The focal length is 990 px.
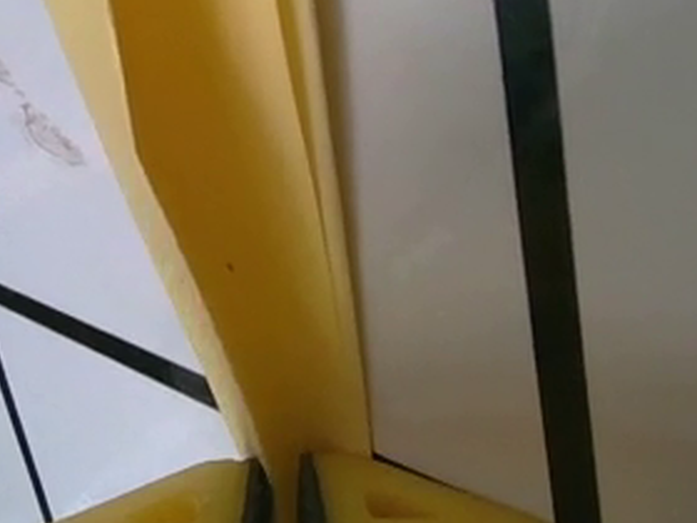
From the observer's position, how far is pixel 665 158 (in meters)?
0.06

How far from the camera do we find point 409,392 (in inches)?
3.30

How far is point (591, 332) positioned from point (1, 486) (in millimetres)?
137

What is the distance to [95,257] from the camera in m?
0.11

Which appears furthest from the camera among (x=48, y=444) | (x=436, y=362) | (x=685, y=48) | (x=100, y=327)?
(x=48, y=444)

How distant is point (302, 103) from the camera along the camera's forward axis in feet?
0.24

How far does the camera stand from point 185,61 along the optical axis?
0.260 feet

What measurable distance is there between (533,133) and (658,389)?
0.02 metres

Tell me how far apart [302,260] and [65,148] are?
38mm

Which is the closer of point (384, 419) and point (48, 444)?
point (384, 419)

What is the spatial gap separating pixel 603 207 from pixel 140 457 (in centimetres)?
8.2

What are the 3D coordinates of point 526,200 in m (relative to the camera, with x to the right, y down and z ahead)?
(0.012, -0.004, 0.066)

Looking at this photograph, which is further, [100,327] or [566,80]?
[100,327]

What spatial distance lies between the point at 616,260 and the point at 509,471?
0.077ft

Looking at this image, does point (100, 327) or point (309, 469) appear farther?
point (100, 327)

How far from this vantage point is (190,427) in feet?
0.37

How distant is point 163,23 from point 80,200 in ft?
0.12

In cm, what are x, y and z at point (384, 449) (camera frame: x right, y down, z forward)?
(0.3, 1.6, 8.9)

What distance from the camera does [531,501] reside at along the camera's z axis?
79 mm

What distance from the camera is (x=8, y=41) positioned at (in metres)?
0.10

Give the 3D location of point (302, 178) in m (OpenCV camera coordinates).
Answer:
(-0.004, -0.007, 0.078)

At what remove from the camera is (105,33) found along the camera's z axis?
8.2 cm

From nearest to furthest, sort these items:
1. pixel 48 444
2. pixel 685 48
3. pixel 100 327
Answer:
pixel 685 48 < pixel 100 327 < pixel 48 444
